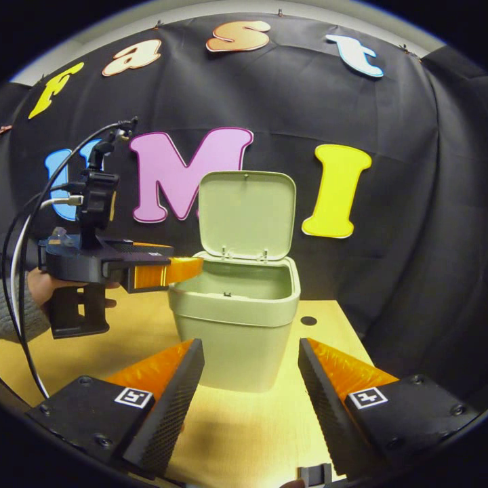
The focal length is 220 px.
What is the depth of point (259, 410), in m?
0.313
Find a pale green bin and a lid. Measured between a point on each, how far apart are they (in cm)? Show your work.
Pale green bin: at (234, 302), depth ~ 27.5 cm
Lid: at (247, 197), depth ~ 41.3 cm
Offset across the image ~ 19.5 cm
Depth offset = 41.3 - 27.5 = 13.8 cm
Total distance = sqrt(offset across the image**2 + depth offset**2) = sqrt(19.5**2 + 13.8**2) = 23.9 cm
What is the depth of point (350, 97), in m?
0.407
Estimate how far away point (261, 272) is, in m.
0.474
